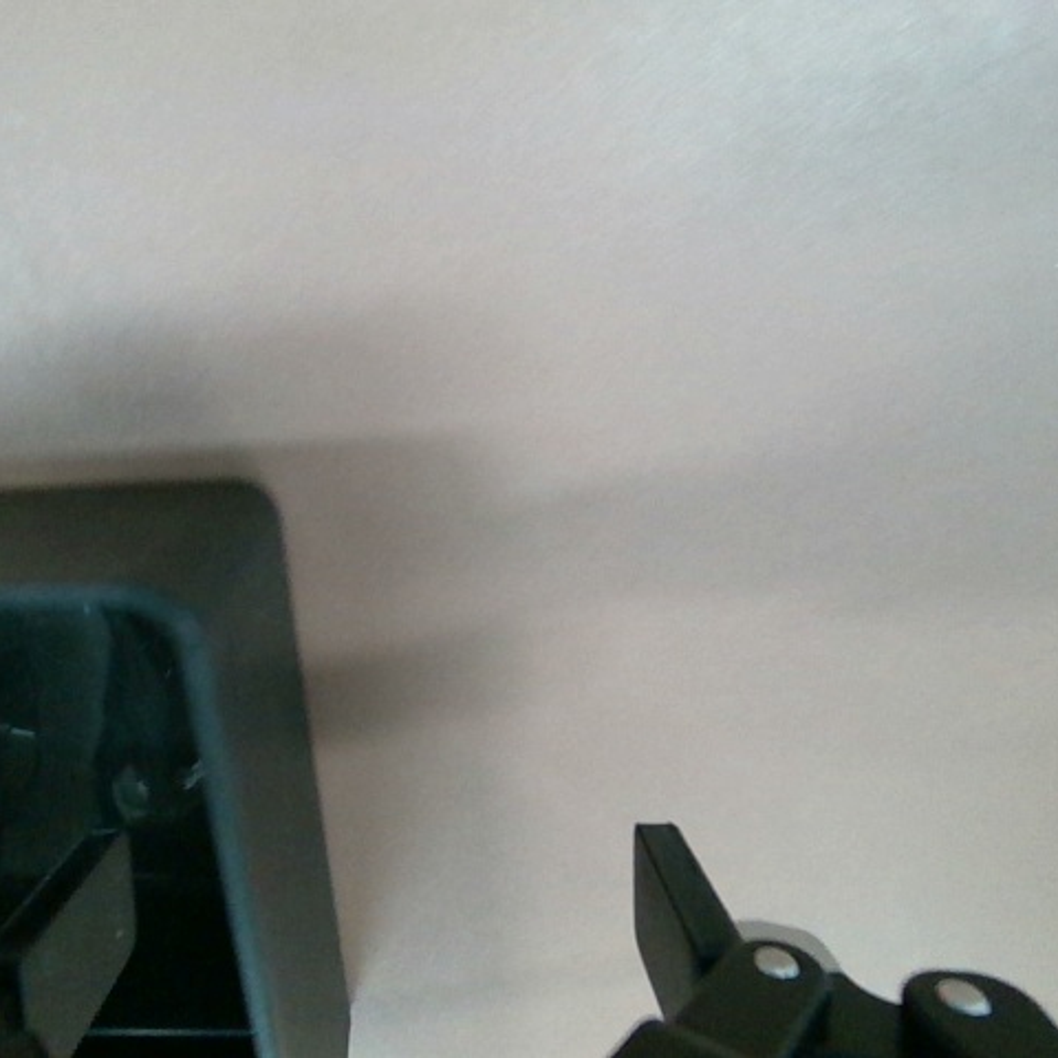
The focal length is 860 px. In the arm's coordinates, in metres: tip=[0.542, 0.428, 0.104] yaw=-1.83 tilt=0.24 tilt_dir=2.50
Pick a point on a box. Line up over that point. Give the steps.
Box: at (250, 662)
Spot straight below the gripper: (432, 621)
Error right in the image: about -0.036 m
Error up in the image: about 0.018 m, after correcting for the viewing angle (in raw pixels, the point is below the landing spot)
Image right, in the arm's axes = (cos(yaw), sin(yaw)) = (cos(-1.83), sin(-1.83)) = (-0.256, -0.967)
Image up, in the arm's axes = (-sin(yaw), cos(yaw)) = (0.967, -0.256)
Move = error right * image right + error up * image up = -0.036 * (-0.256, -0.967) + 0.018 * (0.967, -0.256) = (0.027, 0.030) m
Goal = tip + move = (0.542, 0.428) + (0.027, 0.030) = (0.569, 0.458) m
Length of the move = sqrt(0.027^2 + 0.030^2) = 0.040 m
Lined up to begin with (within 0.02 m)? 0.040 >= 0.02, so no
